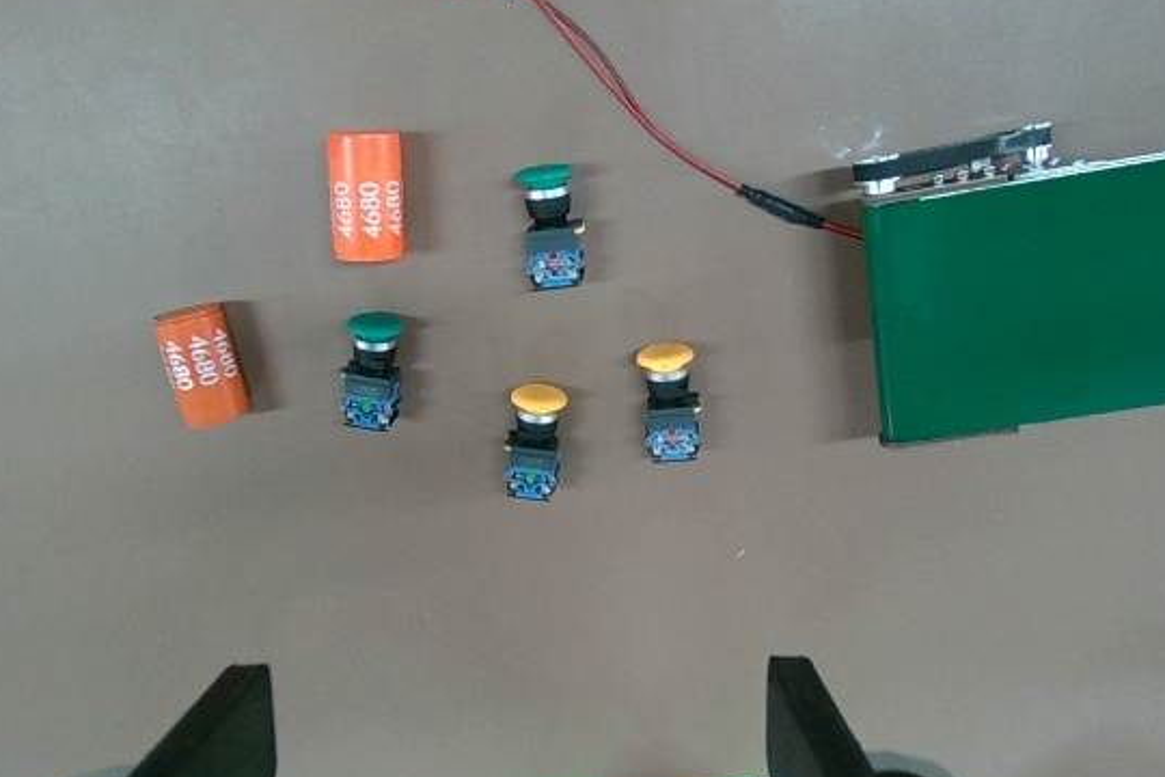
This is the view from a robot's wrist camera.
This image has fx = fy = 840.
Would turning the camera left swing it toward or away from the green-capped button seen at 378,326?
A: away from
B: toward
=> B
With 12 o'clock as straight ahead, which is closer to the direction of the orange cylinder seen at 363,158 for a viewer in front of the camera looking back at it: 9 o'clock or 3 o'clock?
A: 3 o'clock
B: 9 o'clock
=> A
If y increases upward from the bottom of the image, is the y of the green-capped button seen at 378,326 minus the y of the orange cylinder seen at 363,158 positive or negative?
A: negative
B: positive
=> A
